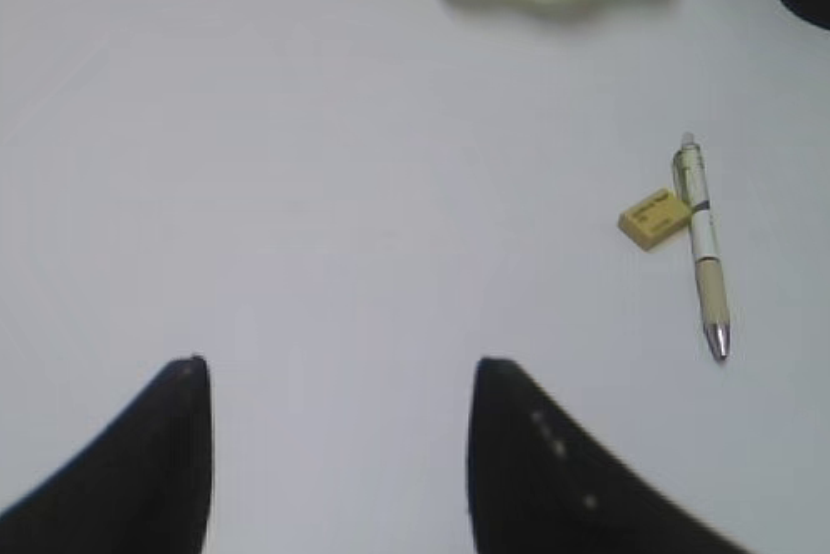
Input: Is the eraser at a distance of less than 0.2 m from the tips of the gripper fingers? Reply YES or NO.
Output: NO
